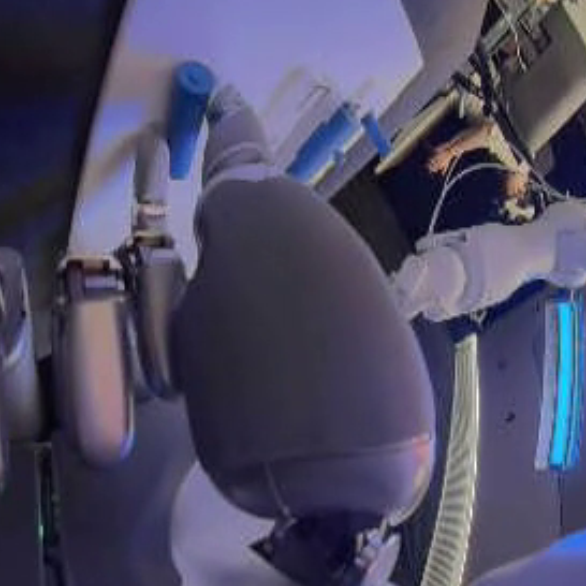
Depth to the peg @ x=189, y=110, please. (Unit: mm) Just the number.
95
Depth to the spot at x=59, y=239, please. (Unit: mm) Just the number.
119
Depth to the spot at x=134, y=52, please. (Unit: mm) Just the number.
68
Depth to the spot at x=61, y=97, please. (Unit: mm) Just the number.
62
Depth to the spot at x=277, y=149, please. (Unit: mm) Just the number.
184
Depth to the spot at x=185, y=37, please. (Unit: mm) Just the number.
77
